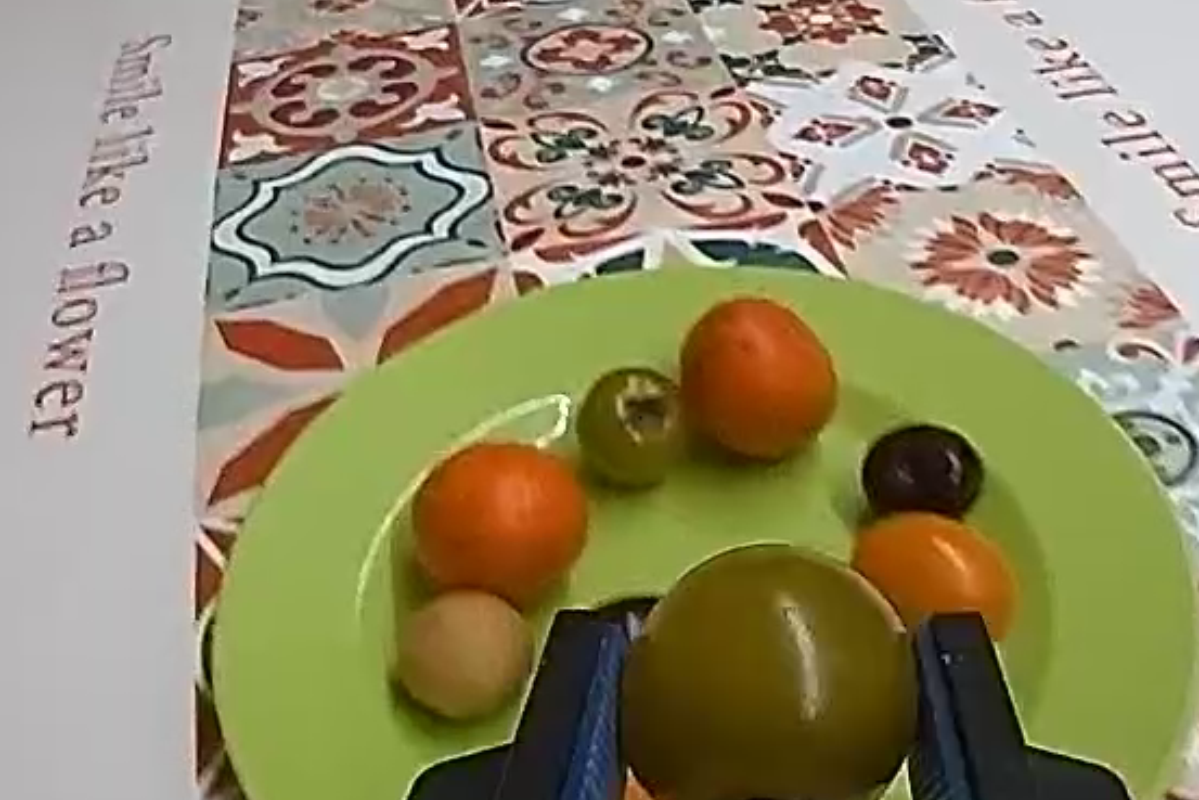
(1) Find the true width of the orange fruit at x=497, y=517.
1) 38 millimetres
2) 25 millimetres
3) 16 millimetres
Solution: 1
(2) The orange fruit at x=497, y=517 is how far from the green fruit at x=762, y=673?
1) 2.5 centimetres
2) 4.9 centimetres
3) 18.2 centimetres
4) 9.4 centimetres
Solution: 3
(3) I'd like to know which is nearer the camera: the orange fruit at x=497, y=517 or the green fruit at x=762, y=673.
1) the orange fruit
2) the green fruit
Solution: 2
